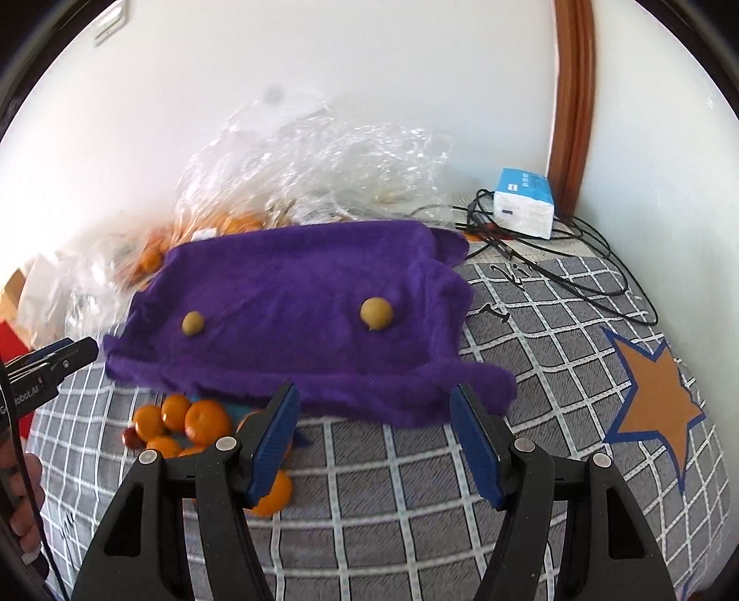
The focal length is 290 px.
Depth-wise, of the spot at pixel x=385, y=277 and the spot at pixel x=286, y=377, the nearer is the spot at pixel x=286, y=377.
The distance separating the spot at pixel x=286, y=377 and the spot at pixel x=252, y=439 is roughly 11.1 centimeters.
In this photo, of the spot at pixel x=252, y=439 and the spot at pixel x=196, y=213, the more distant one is the spot at pixel x=196, y=213.
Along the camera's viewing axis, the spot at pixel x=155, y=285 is 27.2 centimeters out.
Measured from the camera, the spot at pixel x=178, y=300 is 29.5 centimeters away.
